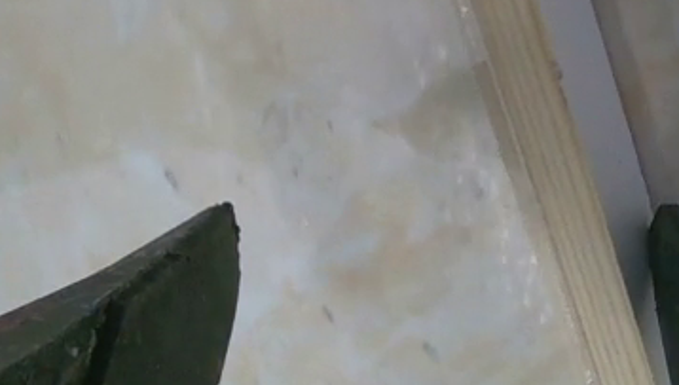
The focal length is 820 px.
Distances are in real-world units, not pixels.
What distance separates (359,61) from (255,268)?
0.073 metres

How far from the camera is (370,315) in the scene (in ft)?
0.673

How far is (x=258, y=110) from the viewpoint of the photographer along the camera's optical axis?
0.199m

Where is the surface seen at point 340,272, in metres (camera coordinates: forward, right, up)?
(0.205, 0.001, -0.019)

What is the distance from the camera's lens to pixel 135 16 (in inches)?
8.30

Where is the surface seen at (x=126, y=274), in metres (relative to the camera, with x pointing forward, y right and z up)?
(0.115, -0.027, -0.010)

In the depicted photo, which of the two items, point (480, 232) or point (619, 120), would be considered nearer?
point (619, 120)

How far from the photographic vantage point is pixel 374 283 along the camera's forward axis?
200 millimetres

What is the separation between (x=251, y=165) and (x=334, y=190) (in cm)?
2.5

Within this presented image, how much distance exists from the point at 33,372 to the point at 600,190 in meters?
0.099

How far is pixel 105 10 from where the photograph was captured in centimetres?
21.7

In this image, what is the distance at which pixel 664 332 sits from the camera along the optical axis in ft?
0.446

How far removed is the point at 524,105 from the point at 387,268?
5.9 cm

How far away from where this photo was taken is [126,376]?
0.104m

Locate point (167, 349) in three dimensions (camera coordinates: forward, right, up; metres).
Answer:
(0.118, -0.022, -0.021)

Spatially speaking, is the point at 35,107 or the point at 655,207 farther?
the point at 35,107

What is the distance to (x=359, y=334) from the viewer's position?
0.211 m

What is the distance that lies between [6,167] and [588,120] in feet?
0.653

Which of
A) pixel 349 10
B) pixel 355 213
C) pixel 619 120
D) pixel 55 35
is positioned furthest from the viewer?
pixel 55 35

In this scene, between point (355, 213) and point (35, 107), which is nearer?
point (355, 213)

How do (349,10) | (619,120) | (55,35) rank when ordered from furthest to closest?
(55,35), (349,10), (619,120)

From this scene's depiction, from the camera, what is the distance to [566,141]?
0.489 ft

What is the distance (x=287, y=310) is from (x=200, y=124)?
53 mm
